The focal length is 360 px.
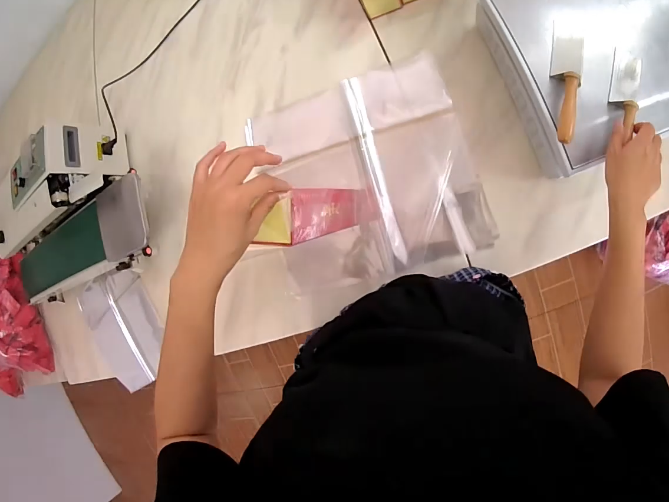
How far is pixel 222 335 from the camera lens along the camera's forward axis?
30.44 inches

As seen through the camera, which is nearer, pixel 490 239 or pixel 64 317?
pixel 490 239

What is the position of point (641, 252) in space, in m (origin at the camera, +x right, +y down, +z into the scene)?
(0.331, 0.007, 0.292)

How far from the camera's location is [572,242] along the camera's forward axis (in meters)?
0.543

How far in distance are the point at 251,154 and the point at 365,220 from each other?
33.0cm

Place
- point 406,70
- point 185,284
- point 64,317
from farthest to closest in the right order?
point 64,317 → point 406,70 → point 185,284

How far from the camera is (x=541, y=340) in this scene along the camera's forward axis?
1244 mm

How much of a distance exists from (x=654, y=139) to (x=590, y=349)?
0.894 ft

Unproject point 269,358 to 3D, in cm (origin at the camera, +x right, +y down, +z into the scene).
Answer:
(-30.6, 49.0, 160.4)

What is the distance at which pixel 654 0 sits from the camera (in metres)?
0.303

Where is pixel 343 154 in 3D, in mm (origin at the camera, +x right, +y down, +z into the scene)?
(14, -169, 626)

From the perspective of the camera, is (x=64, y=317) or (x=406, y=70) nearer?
(x=406, y=70)

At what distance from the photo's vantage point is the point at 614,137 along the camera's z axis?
33.0 centimetres

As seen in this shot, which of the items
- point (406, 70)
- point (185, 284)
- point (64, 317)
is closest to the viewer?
point (185, 284)

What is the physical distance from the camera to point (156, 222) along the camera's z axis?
794mm

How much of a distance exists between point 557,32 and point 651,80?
16.7 centimetres

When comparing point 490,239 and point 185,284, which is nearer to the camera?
point 185,284

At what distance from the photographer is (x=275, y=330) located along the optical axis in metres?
0.729

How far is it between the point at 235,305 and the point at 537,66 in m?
0.699

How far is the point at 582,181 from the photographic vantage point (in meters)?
0.514

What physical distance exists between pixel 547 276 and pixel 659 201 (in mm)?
791

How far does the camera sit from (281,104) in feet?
2.154

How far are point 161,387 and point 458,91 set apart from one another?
2.015ft
